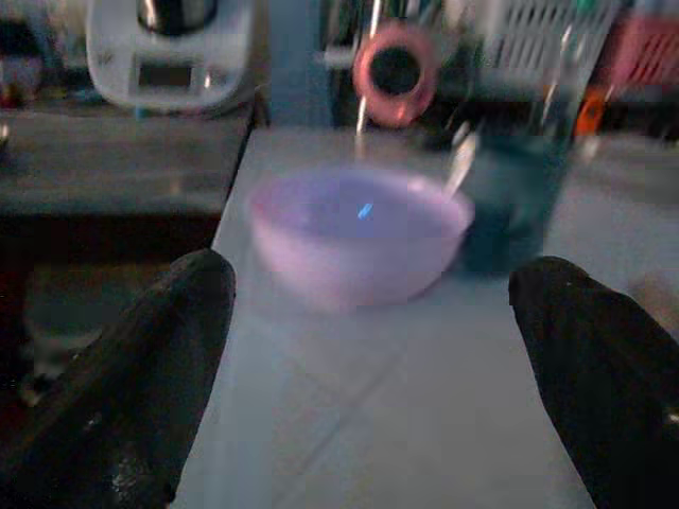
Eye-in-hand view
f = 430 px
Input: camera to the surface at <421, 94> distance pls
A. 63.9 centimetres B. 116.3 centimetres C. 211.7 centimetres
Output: A. 63.9 centimetres
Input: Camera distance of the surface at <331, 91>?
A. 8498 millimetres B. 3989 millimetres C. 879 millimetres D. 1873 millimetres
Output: C. 879 millimetres
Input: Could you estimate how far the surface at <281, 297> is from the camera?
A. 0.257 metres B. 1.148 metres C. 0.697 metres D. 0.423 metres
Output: A. 0.257 metres
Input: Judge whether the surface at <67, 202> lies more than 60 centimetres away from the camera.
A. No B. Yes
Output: A. No
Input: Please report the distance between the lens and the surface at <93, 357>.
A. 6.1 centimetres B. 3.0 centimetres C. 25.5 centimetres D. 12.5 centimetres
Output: A. 6.1 centimetres
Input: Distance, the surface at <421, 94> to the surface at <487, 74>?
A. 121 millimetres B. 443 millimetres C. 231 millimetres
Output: A. 121 millimetres
